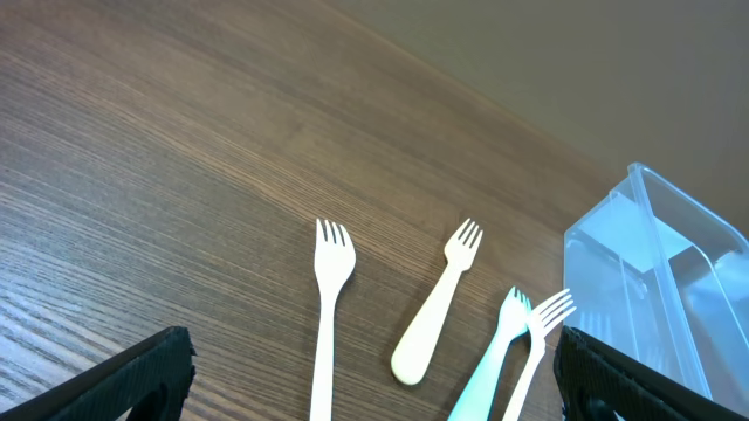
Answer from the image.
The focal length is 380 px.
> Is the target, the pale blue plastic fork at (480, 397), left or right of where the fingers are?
Right
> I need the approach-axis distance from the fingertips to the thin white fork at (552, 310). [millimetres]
166 mm
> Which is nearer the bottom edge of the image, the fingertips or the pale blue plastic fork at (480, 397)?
The pale blue plastic fork at (480, 397)
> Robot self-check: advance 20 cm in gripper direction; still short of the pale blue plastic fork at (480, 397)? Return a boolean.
False
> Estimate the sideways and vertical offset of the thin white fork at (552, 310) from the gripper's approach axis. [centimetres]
14.3 cm to the right, 13.2 cm down
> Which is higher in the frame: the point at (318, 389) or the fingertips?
The fingertips
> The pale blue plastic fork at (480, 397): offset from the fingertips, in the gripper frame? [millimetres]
66 mm to the right, 135 mm down, 90 mm forward
